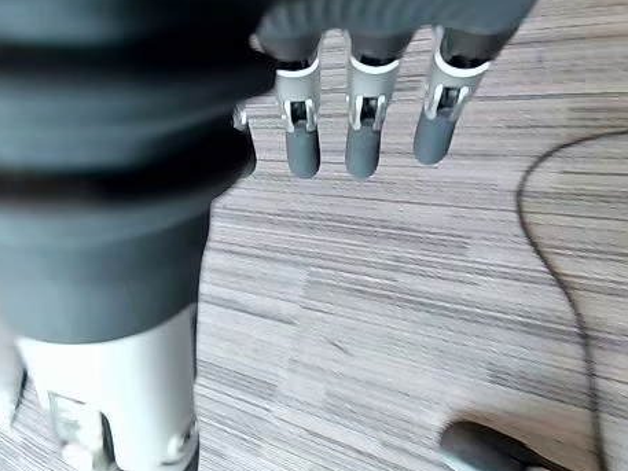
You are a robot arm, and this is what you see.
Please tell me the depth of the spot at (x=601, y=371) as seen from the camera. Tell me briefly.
Along the camera's viewing axis, the spot at (x=601, y=371) is 0.535 metres out.
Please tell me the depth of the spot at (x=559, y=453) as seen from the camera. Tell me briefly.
Along the camera's viewing axis, the spot at (x=559, y=453) is 0.528 metres out.
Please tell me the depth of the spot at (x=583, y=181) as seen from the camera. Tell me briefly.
Along the camera's viewing axis, the spot at (x=583, y=181) is 0.597 metres out.
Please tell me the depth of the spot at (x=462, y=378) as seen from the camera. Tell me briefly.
Along the camera's viewing axis, the spot at (x=462, y=378) is 0.589 metres out.
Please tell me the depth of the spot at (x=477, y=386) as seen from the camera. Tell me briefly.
Along the camera's viewing axis, the spot at (x=477, y=386) is 0.580 metres out.
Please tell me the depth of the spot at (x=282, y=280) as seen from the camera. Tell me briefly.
Along the camera's viewing axis, the spot at (x=282, y=280) is 0.736 metres out.
